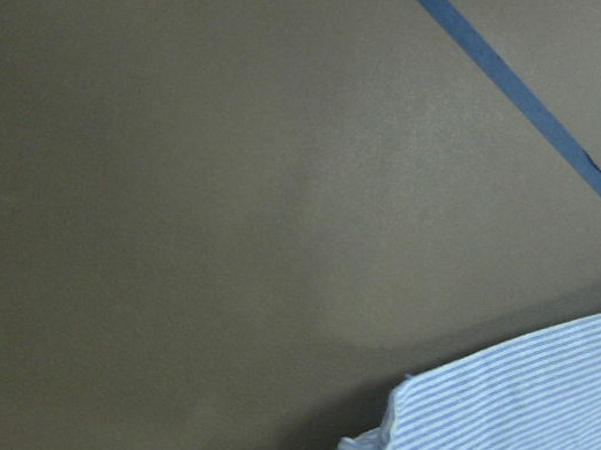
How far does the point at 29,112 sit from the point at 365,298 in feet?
0.37

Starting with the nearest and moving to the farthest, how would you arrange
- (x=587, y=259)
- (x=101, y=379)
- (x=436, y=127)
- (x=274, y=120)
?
(x=101, y=379), (x=274, y=120), (x=436, y=127), (x=587, y=259)

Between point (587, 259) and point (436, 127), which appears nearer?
point (436, 127)

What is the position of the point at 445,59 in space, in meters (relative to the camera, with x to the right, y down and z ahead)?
(0.052, -0.060, 0.194)

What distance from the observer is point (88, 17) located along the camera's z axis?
148mm

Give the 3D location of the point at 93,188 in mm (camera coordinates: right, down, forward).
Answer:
(-56, -10, 146)

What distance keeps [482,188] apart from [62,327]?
0.15 meters

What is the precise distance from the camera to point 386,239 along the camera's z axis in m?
0.18

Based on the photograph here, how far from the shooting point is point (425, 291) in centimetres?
18.7

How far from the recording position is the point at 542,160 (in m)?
0.21

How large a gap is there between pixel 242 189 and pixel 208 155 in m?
0.01

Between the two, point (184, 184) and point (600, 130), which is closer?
point (184, 184)

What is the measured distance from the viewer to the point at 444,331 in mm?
190

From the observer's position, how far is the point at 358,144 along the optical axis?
0.588 feet

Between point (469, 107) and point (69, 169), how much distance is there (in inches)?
5.40

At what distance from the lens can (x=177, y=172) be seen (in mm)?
155

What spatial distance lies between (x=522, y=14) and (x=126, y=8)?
148mm

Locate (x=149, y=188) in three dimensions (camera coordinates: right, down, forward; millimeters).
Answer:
(-42, -10, 152)

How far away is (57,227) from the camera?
0.14 metres

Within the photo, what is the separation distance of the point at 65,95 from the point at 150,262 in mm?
50

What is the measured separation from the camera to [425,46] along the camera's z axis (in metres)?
0.19

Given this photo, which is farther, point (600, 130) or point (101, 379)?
point (600, 130)

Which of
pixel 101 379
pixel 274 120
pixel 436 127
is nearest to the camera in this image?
pixel 101 379
